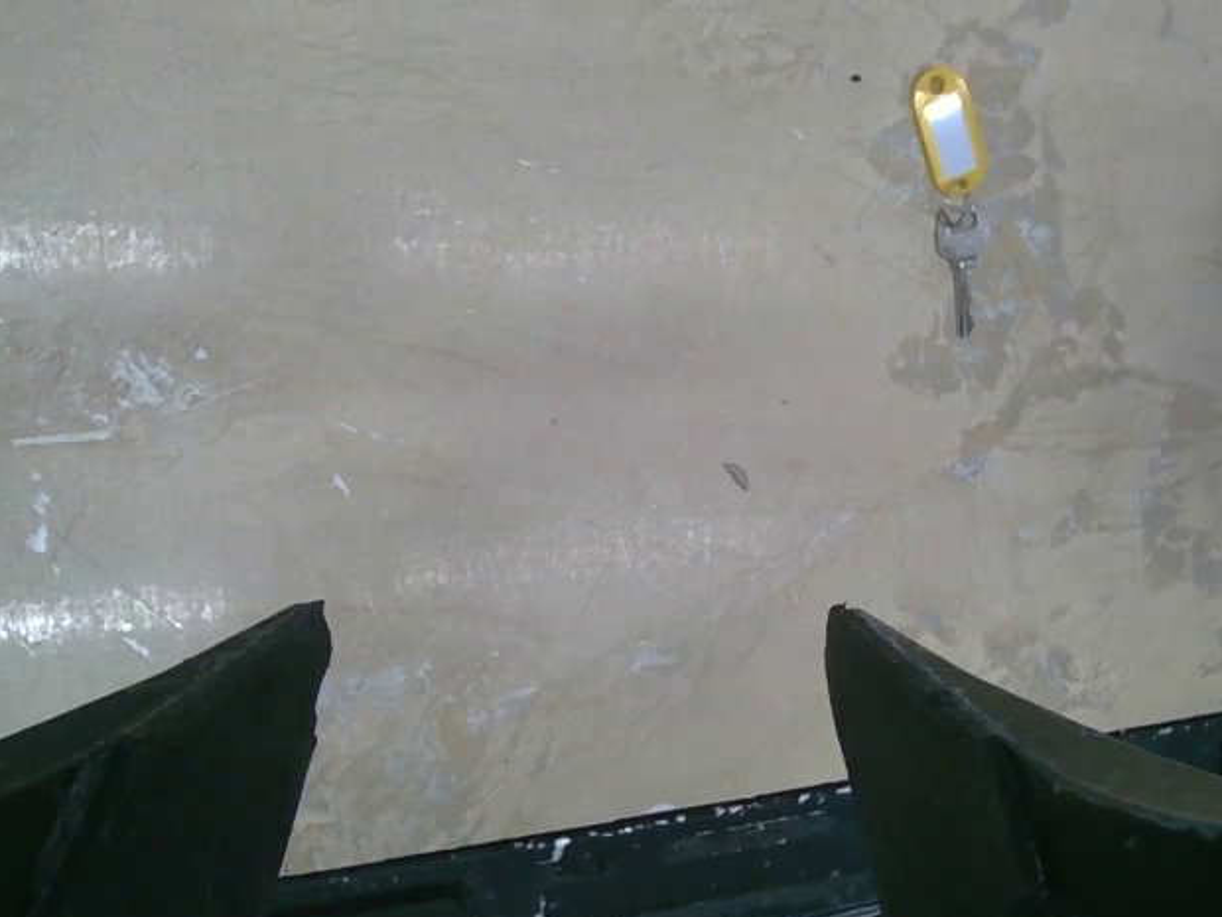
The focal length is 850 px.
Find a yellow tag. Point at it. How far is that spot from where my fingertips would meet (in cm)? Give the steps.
Where the fingertips would meet: at (576, 620), depth ≈ 14.8 cm
Yellow tag: at (943, 107), depth ≈ 32.6 cm
Forward = object depth - fingertip depth = 32.6 - 14.8 = 17.8 cm
Right of the fingertips ≈ 13.2 cm
Down from the fingertips ≈ -16.9 cm
Distance = √(forward² + right² + down²) = √(17.8² + 13.2² + (-16.9)²) = 27.9 cm
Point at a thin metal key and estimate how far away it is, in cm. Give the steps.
Pixel: (960, 235)
Opposite edges: (959, 210), (959, 336)
Apparent size = 336 - 210 = 126 px
True size ≈ 5.1 cm
Distance = focal length · true size / apparent size = 850 · 5.1 / 126 = 34.4 cm
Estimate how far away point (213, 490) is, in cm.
27.1
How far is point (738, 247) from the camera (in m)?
0.314
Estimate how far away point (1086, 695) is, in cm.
41.9
